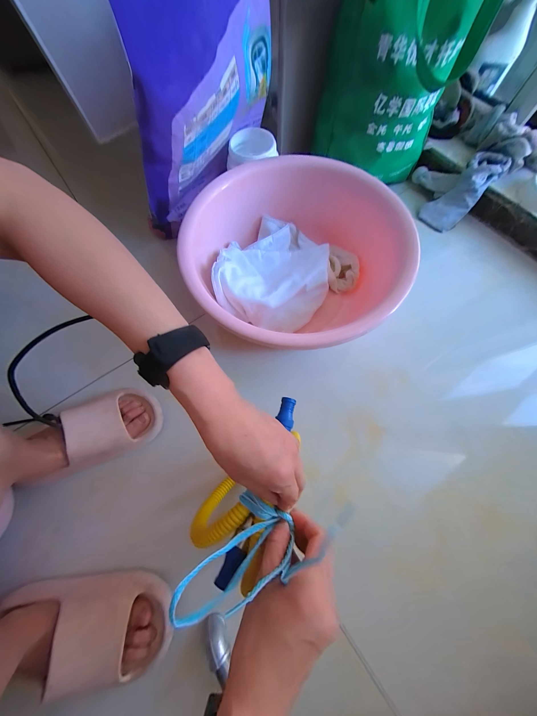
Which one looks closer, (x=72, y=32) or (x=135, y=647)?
(x=72, y=32)

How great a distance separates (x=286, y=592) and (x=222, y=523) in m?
0.09

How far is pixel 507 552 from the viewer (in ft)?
1.17

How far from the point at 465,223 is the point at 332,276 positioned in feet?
1.28

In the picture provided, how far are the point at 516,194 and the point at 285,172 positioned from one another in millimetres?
529

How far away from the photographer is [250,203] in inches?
19.10

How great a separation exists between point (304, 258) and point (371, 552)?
0.56 metres

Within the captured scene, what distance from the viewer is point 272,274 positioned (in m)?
0.46

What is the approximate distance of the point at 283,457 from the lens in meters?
0.19

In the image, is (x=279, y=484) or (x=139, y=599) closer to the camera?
(x=279, y=484)

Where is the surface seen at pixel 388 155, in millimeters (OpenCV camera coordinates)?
(263, -442, 496)

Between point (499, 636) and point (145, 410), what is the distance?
0.63 metres

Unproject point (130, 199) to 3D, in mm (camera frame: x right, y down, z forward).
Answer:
(-382, -437, 628)

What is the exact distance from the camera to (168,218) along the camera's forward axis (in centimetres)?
49.4

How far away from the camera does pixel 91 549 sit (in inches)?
14.66

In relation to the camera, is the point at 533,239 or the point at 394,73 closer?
the point at 394,73

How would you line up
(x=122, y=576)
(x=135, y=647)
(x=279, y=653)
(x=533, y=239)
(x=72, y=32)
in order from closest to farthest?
(x=279, y=653)
(x=72, y=32)
(x=135, y=647)
(x=122, y=576)
(x=533, y=239)

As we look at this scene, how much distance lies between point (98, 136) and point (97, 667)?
2.464ft

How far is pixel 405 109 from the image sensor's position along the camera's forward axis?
41.8 centimetres

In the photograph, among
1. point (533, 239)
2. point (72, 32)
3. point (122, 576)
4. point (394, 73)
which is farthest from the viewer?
point (533, 239)

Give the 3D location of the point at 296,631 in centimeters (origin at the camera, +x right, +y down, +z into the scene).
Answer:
(1.9, 19.3, 16.1)

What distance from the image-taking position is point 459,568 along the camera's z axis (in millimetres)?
353

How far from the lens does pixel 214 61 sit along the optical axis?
0.25 metres
